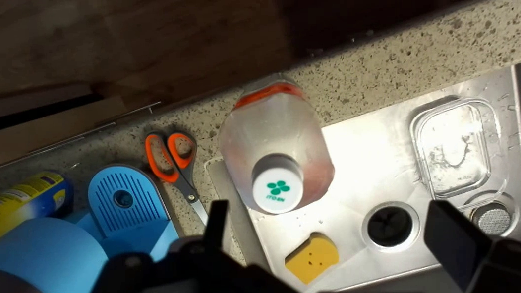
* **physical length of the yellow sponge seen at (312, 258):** 0.103 m.
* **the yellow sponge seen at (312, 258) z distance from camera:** 0.726 m.
